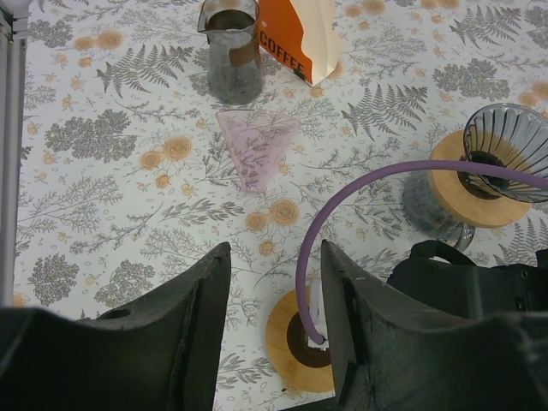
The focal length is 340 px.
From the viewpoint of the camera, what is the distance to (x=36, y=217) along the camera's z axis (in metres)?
0.438

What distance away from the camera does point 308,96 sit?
530 millimetres

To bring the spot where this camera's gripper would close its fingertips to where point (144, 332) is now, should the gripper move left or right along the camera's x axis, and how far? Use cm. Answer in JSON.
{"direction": "left", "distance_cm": 2.0}

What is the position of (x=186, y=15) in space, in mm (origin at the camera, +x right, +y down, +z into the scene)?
(-161, -330, 575)

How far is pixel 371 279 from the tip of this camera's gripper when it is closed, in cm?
5.7

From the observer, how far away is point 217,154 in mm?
485

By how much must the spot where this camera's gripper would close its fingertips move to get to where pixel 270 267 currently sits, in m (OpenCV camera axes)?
(-0.010, 0.059, 0.284)

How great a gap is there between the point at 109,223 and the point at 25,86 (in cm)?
27.4

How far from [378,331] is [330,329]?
2.32 inches

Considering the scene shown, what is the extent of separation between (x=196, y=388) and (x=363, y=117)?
1.627 feet

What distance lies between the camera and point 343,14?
1.954 ft

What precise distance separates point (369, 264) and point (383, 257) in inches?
0.85

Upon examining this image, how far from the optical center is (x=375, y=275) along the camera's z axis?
43.8cm

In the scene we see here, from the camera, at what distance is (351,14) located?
0.597 metres

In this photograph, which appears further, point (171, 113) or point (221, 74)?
point (171, 113)

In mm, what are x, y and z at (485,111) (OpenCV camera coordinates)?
(213, -98, 343)

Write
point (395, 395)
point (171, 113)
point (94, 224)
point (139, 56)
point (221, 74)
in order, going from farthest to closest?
1. point (139, 56)
2. point (171, 113)
3. point (221, 74)
4. point (94, 224)
5. point (395, 395)

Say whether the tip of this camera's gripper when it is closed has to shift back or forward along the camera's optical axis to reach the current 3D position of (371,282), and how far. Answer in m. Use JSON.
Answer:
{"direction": "back", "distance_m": 0.052}

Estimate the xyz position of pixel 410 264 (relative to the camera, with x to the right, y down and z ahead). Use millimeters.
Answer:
(85, 37, 216)

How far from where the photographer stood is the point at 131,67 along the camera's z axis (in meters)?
0.531

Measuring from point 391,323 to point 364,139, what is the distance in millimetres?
476

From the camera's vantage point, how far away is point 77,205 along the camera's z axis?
0.447 m

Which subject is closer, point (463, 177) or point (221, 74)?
point (463, 177)

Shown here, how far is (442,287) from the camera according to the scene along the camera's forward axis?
19.1 centimetres

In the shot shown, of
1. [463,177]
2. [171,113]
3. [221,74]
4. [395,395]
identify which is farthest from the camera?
[171,113]

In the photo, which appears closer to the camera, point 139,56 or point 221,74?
point 221,74

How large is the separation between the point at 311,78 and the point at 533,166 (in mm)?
318
